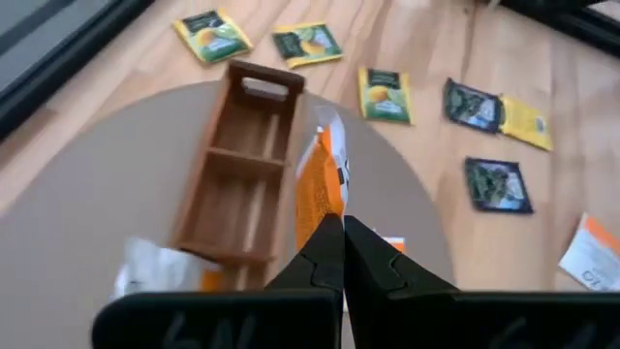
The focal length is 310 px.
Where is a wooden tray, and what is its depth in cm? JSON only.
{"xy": [231, 227], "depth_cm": 26.7}
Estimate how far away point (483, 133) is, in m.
0.388
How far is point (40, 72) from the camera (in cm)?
28.1
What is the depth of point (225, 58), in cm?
35.2
